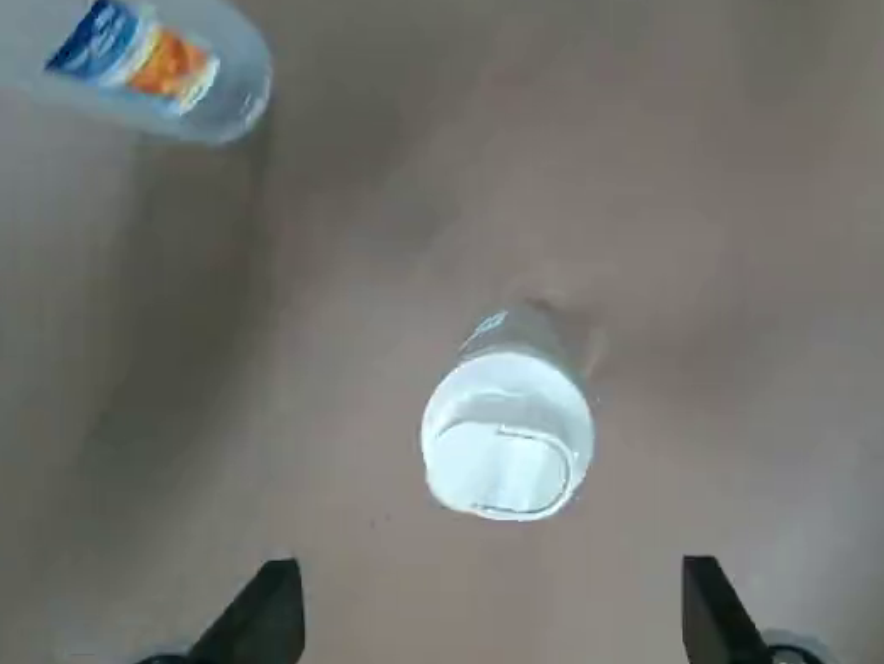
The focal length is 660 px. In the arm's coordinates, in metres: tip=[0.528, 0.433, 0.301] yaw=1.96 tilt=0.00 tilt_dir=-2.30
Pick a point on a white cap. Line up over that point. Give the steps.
White cap: pixel (507, 422)
Where the gripper would land: (506, 501)
Error right in the image ≈ 0.000 m
Error up in the image ≈ 0.023 m
Image right, in the arm's axes = (cos(yaw), sin(yaw)) = (cos(1.96), sin(1.96)) = (-0.379, 0.925)
Image up, in the arm's axes = (-sin(yaw), cos(yaw)) = (-0.925, -0.379)
Move = error right × image right + error up × image up = 0.000 × (-0.379, 0.925) + 0.023 × (-0.925, -0.379) = (-0.021, -0.009) m
New position = tip + move = (0.528, 0.433) + (-0.021, -0.009) = (0.507, 0.424) m
Distance to move = √((-0.021)² + (-0.009)²) = 0.023 m
Lined up before the move (within 0.02 m)? 0.023 ≥ 0.02, so no
